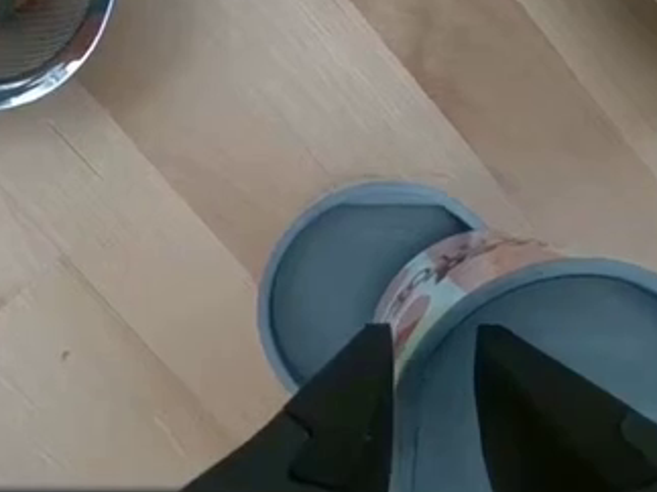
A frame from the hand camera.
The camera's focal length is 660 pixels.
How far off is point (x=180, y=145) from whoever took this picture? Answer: 9.4 in.
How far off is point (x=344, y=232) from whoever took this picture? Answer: 6.3 in.
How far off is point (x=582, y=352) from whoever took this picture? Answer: 4.5 in.
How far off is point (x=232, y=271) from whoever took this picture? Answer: 9.5 in.
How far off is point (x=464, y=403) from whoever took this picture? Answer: 4.4 in.
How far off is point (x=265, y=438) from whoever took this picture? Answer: 2.6 in.
